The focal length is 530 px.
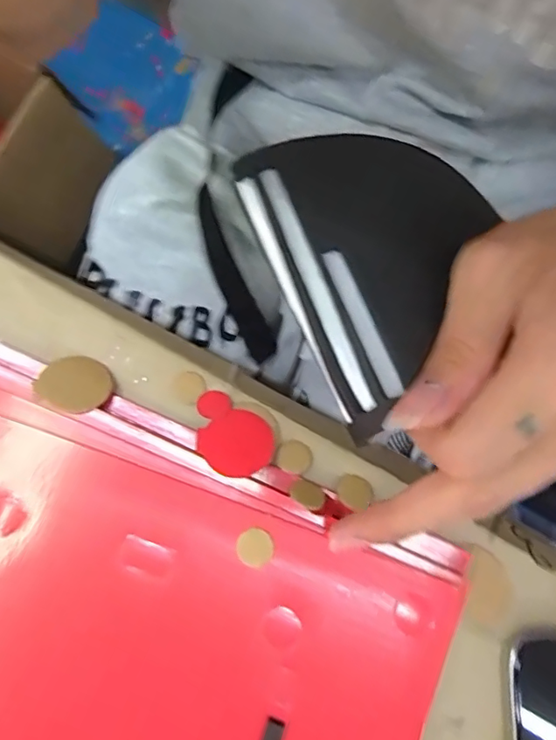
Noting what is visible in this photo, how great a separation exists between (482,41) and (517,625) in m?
0.28

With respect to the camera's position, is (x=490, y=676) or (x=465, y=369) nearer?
(x=465, y=369)

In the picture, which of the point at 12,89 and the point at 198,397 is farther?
the point at 12,89

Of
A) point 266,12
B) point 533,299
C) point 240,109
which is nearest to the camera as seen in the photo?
point 533,299

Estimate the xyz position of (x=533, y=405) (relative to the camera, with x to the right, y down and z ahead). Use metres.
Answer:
(0.067, 0.009, 0.139)

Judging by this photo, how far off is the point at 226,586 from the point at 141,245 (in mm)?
263

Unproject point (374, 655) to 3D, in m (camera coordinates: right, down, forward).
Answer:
(0.033, 0.099, 0.190)

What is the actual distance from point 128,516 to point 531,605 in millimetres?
158

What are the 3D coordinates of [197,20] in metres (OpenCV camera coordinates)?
(-0.046, -0.199, 0.287)

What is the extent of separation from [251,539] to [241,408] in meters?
0.05

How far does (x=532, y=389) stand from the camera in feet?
0.45

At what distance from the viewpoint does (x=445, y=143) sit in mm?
340

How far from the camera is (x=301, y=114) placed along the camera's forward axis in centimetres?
34.6

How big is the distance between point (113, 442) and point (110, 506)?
0.95 inches

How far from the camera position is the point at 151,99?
105.7 cm

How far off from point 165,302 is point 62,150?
1.433ft

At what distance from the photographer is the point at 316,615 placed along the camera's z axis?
194 millimetres

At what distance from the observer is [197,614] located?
196 millimetres

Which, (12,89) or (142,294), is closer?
(142,294)

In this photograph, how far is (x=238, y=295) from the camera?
1.309 ft

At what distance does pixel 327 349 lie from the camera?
17.8 cm

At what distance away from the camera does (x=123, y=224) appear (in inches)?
14.98

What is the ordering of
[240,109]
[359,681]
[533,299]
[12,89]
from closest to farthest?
[533,299], [359,681], [240,109], [12,89]
